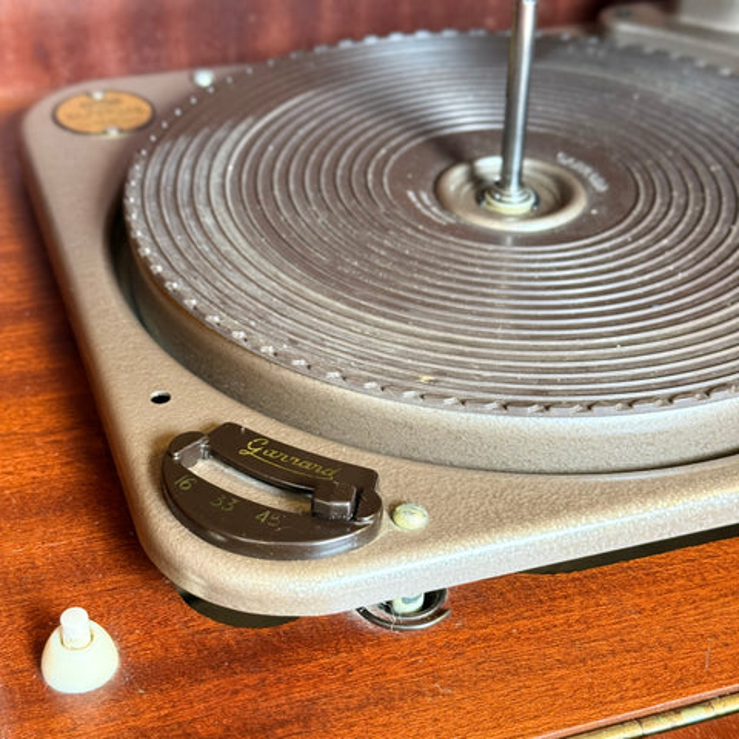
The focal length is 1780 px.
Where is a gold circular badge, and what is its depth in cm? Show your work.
Location: (103, 113)
Edges: (54, 114), (153, 111)
Apparent size = √((153 - 54)² + (114 - 111)²) = 99 px
Real size ≈ 4.4 cm
Distance from the camera = focal length · real size / apparent size = 1780 · 4.4 / 99 = 79.1 cm
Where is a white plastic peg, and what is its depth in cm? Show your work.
Location: (79, 655)
Edges: (76, 692), (82, 608)
Apparent size = √((82 - 76)² + (692 - 608)²) = 84 px
Real size ≈ 2.5 cm
Distance from the camera = focal length · real size / apparent size = 1780 · 2.5 / 84 = 53.0 cm
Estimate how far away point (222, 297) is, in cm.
63.2
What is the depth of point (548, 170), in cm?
74.2
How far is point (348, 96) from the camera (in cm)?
78.0
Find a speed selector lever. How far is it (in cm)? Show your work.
Location: (265, 522)
Edges: (162, 470), (379, 521)
Apparent size = √((379 - 162)² + (521 - 470)²) = 223 px
Real size ≈ 7.0 cm
Distance from the camera = focal length · real size / apparent size = 1780 · 7.0 / 223 = 55.9 cm
